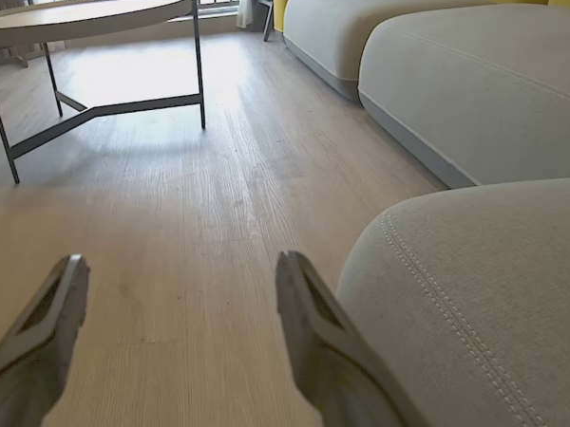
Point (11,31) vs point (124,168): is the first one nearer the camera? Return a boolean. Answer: true
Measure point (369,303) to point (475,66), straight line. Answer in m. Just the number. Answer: 0.74
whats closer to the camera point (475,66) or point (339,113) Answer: point (475,66)
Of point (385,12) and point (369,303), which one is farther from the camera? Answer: point (385,12)
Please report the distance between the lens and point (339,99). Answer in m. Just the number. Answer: 1.84
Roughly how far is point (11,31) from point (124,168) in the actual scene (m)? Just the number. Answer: 0.50
